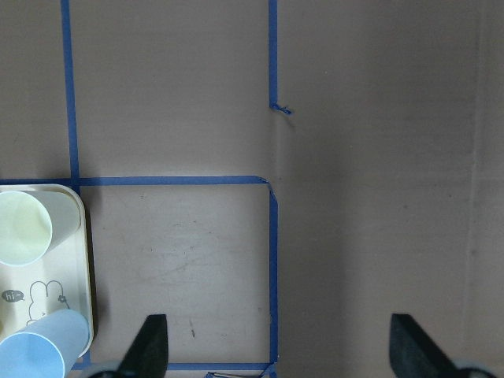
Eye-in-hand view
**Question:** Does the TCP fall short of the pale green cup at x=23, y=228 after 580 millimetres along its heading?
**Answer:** no

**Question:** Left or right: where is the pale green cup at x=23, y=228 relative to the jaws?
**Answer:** left

